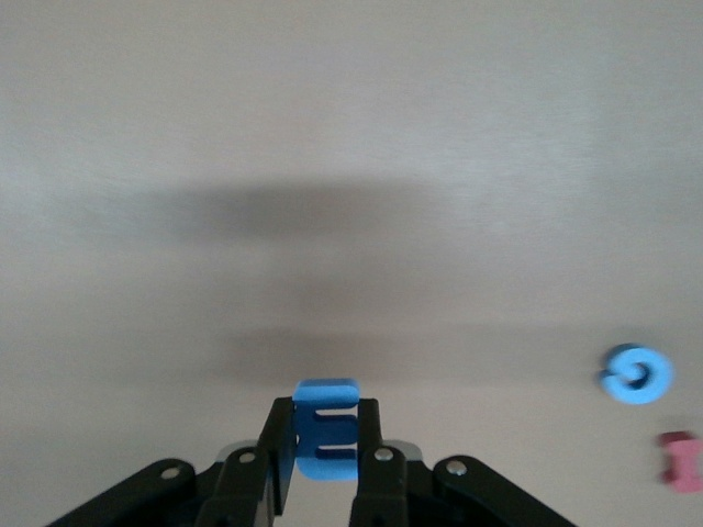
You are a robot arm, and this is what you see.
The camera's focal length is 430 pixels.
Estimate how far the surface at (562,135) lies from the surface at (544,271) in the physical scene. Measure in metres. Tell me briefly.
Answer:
It comes to 0.07 m.
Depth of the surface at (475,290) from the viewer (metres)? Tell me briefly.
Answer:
It's about 0.23 m away.
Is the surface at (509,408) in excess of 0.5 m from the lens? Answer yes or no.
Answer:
No.
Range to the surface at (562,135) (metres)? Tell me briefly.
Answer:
0.21 m.
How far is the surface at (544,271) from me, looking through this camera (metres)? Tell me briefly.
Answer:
That's 0.23 m.
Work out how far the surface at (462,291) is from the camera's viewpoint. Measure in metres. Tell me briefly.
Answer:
0.23 m.
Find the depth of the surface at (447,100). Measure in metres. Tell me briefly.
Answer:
About 0.21 m.
